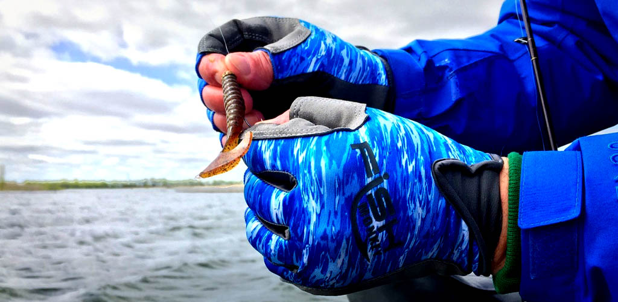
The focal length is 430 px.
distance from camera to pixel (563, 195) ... 21 centimeters
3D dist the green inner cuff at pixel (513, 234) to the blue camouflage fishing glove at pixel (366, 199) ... 8 centimeters
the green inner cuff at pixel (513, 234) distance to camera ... 22 centimeters
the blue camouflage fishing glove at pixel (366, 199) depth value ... 21 centimeters
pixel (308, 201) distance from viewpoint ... 22 centimeters
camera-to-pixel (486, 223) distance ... 23 centimeters
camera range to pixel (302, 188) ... 22 centimeters
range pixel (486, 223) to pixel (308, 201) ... 10 centimeters
